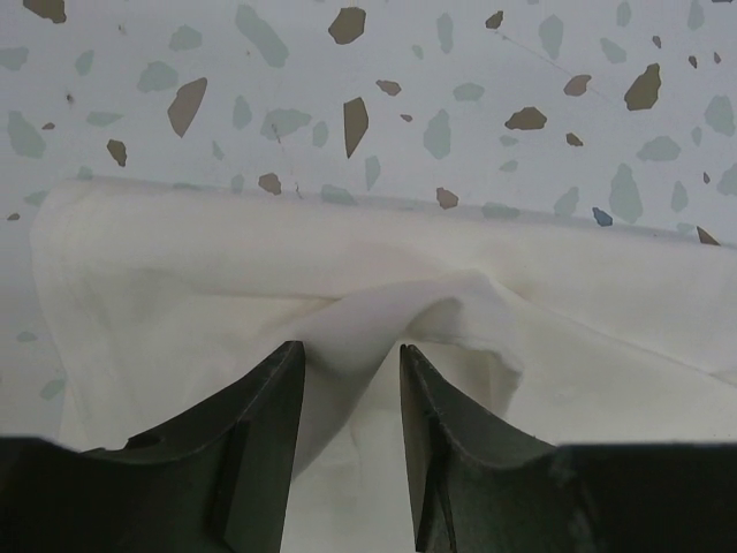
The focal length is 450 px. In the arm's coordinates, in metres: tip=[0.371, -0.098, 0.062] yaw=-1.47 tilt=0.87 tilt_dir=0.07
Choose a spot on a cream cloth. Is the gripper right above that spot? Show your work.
Cream cloth: pixel (169, 288)
Where the gripper would land: (351, 346)
Gap right in the image ≈ -0.072 m
Gap up in the image ≈ 0.021 m
Image right, in the arm's axes = (cos(yaw), sin(yaw)) = (cos(-1.47), sin(-1.47)) = (0.101, -0.995)
Image up, in the arm's axes = (-sin(yaw), cos(yaw)) = (0.995, 0.101)
Move = gap right × image right + gap up × image up = -0.072 × (0.101, -0.995) + 0.021 × (0.995, 0.101) = (0.014, 0.074) m
New position = tip + move = (0.371, -0.098) + (0.014, 0.074) = (0.385, -0.024) m
Length of the move = √(0.014² + 0.074²) = 0.075 m
Lined up (within 0.02 m)? 0.075 ≥ 0.02, so no
